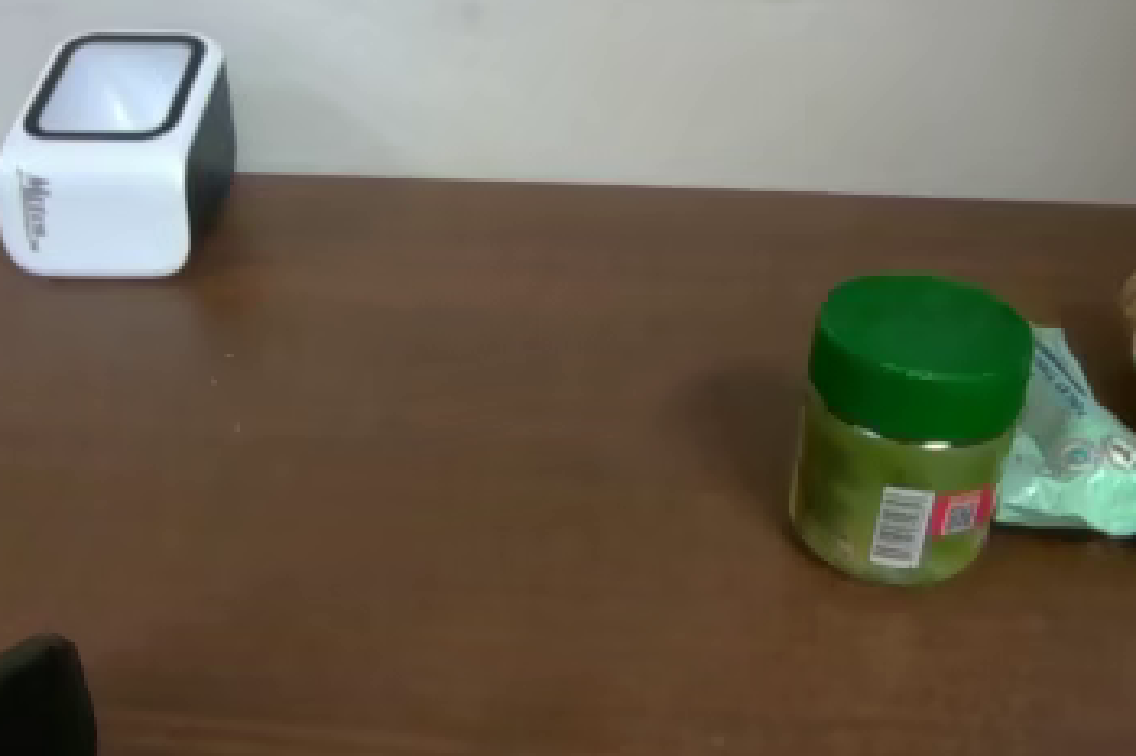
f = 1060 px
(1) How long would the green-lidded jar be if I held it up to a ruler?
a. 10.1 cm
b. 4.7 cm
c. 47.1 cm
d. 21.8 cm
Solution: a. 10.1 cm
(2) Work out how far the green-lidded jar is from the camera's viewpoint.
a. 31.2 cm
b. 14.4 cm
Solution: a. 31.2 cm
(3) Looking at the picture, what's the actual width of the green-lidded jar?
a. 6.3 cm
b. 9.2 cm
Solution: a. 6.3 cm
